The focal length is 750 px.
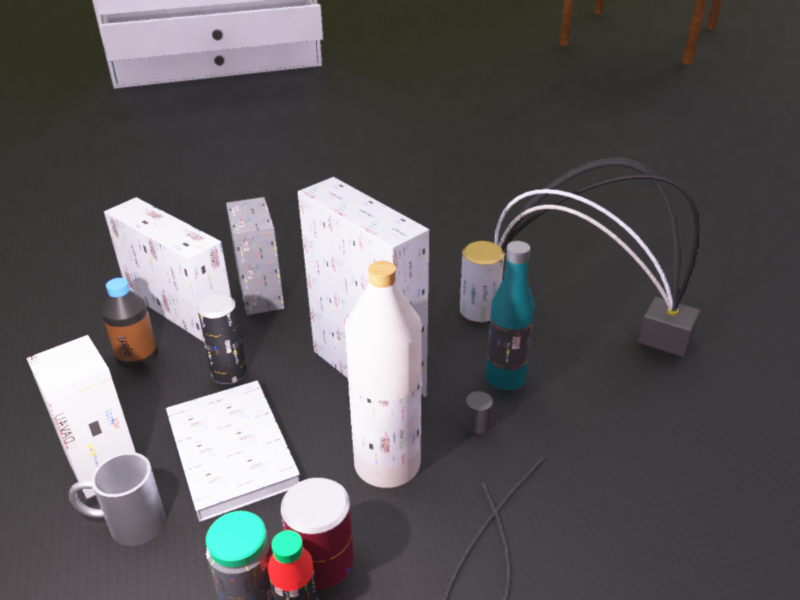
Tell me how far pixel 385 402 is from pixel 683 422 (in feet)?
1.489

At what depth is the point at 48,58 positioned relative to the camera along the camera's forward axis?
2303 mm

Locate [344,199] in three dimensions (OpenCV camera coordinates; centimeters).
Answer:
(-7.3, -13.3, 98.9)

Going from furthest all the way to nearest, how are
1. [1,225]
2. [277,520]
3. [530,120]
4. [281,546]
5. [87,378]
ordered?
[530,120]
[1,225]
[277,520]
[87,378]
[281,546]

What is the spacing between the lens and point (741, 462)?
3.248ft

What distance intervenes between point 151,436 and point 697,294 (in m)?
0.916

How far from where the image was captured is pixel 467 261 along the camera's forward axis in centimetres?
117.3

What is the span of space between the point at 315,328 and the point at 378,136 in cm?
81.6

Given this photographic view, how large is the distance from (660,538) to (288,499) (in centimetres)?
44.7

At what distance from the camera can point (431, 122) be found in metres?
1.887

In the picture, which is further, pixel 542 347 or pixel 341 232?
pixel 542 347

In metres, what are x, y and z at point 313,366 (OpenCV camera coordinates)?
(-0.133, 0.102, 1.151)

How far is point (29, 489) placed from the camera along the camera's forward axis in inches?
38.00

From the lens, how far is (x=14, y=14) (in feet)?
8.816

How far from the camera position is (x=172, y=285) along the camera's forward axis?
46.34 inches

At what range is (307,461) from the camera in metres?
0.999
